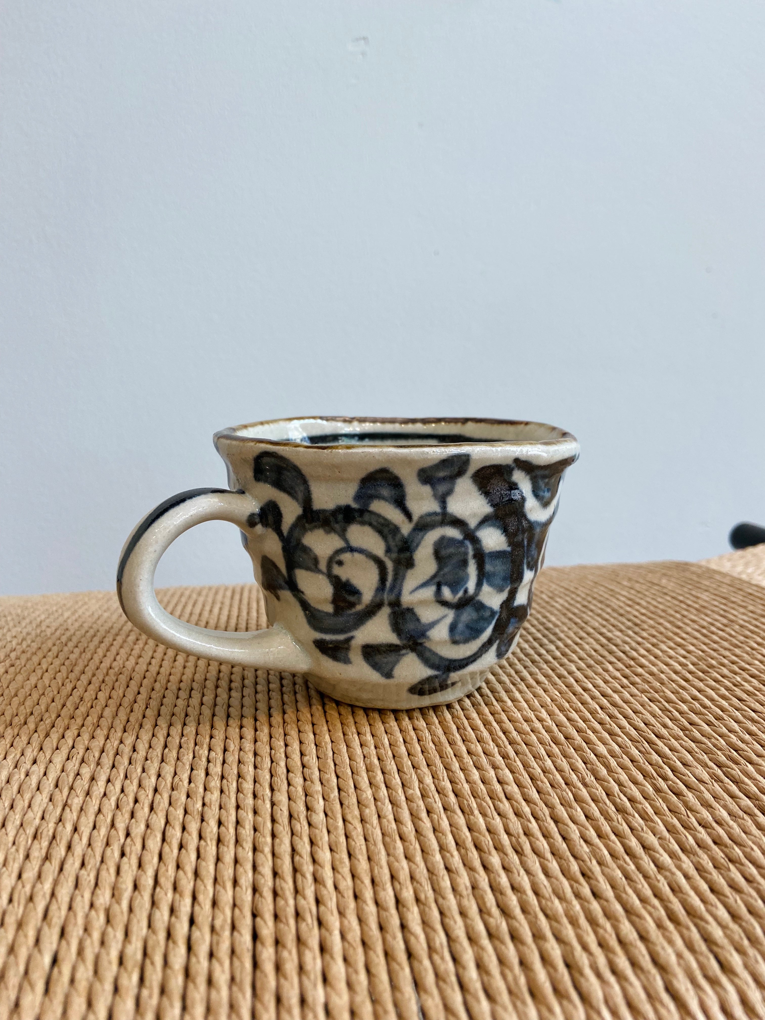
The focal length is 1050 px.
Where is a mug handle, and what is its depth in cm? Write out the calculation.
Position in the image: (166, 623)
Edge pixels: (148, 513), (262, 668)
Size in the image = sqrt((262 - 148)^2 + (668 - 513)^2) = 192 px
Actual size: about 5.1 cm
Distance from the camera = focal length * actual size / size in the image = 1050 * 5.1 / 192 = 27.9 cm
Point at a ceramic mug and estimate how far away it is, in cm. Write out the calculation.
Position in the image: (370, 549)
Edge pixels: (117, 586), (550, 520)
Size in the image = sqrt((550 - 117)^2 + (586 - 520)^2) = 438 px
Actual size: about 11.6 cm
Distance from the camera = focal length * actual size / size in the image = 1050 * 11.6 / 438 = 27.8 cm
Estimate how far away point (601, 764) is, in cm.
27.0
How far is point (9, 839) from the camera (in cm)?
24.1
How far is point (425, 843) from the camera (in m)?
0.241
